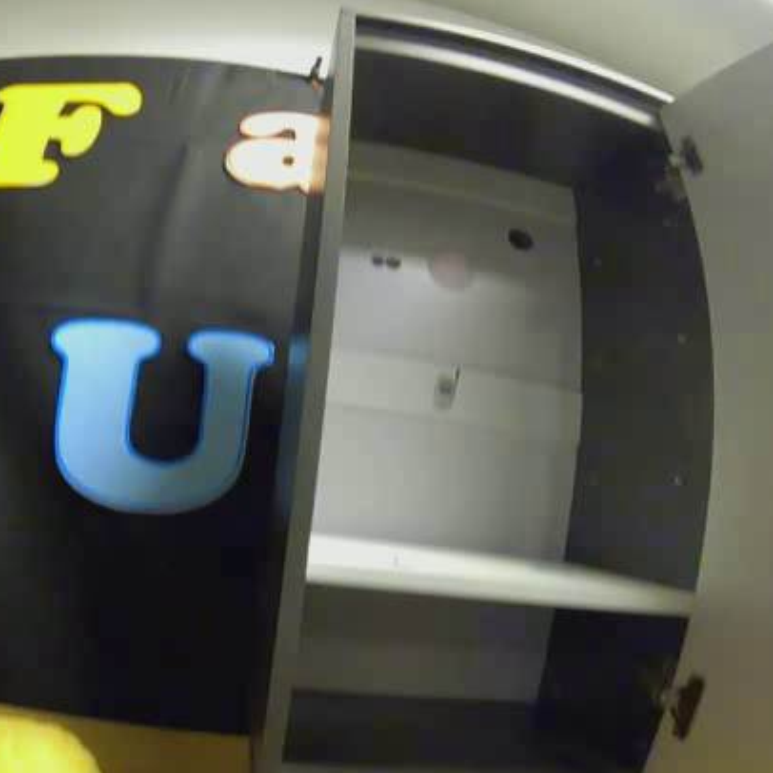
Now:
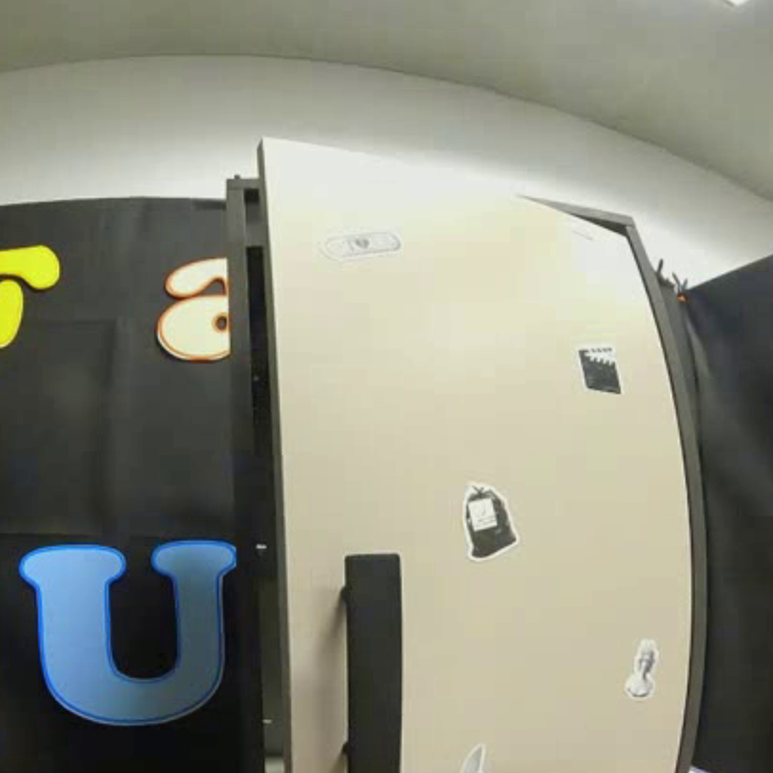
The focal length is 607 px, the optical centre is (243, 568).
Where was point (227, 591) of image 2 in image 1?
[260, 386]
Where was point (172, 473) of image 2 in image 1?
[221, 278]
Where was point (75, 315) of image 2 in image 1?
[149, 137]
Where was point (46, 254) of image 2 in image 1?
[130, 89]
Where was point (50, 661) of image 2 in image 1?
[64, 433]
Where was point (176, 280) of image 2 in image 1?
[250, 123]
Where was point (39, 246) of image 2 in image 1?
[124, 83]
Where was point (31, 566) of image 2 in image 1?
[63, 337]
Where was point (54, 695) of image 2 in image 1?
[61, 470]
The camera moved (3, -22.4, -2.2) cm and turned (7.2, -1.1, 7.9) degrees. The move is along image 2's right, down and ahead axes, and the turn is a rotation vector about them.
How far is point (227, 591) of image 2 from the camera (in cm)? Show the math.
Match in image 1: (260, 386)
Lens distortion: too large to triangulate
Estimated depth ≈ 88.1 cm
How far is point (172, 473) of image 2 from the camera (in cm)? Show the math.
Match in image 1: (221, 278)
Lens distortion: too large to triangulate
Estimated depth ≈ 89.1 cm
